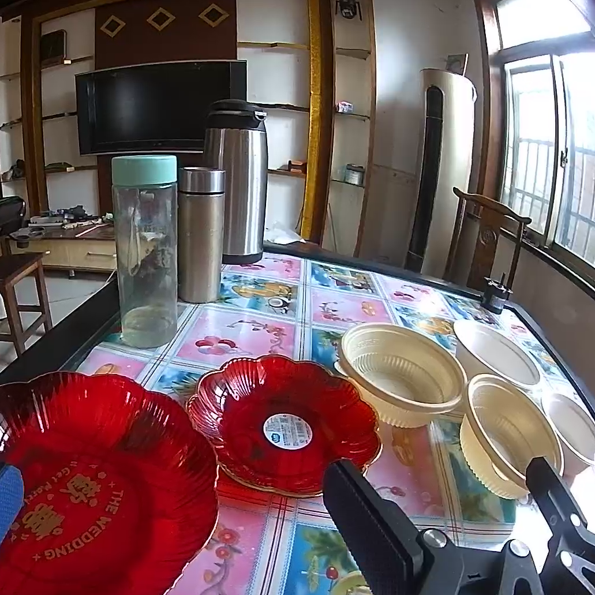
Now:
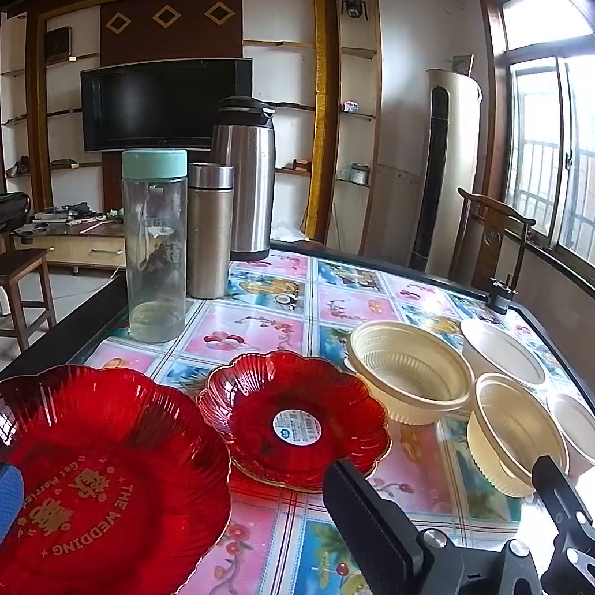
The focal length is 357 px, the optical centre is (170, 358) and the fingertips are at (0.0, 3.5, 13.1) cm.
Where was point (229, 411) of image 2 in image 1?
[220, 416]
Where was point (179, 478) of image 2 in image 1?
[169, 483]
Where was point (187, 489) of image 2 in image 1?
[177, 493]
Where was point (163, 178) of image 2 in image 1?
[153, 184]
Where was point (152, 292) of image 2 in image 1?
[144, 297]
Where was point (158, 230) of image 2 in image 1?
[151, 234]
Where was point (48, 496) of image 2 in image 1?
[41, 501]
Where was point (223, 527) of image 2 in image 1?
[211, 531]
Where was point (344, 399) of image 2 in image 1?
[335, 402]
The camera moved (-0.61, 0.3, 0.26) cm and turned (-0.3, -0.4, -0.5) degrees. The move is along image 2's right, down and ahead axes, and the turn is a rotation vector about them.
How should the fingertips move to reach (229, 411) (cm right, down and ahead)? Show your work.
Match in image 1: (220, 416)
Lens distortion: small
Without the rotation = (220, 416) rotated by (0.3, 0.4, 0.5) degrees = (222, 415)
Shift in x = 222 − 229 = -7 px, too small to triangulate
Depth ≈ 29.0 cm
Right of the camera = (x − centre x) × depth / focal length = (229 − 170) × 29.0 / 357 = 4.8 cm
Down from the camera = (y − centre y) × depth / focal length = (411 − 358) × 29.0 / 357 = 4.3 cm
Offset = (right, down, depth) − fingertips = (4.8, 4.3, 29.0) − (0.0, 3.5, 13.1) = (4.8, 0.8, 15.9) cm
Between the fingers? no
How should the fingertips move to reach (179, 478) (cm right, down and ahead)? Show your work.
Match in image 1: (169, 483)
Lens distortion: small
Without the rotation = (169, 483) rotated by (0.3, 0.4, 0.5) degrees = (170, 481)
Shift in x = 170 − 179 = -9 px, too small to triangulate
Depth ≈ 23.8 cm
Right of the camera ≈ 0.6 cm
Down from the camera ≈ 8.3 cm
Offset = (right, down, depth) − fingertips = (0.6, 8.3, 23.8) − (0.0, 3.5, 13.1) = (0.6, 4.8, 10.7) cm
Between the fingers? no
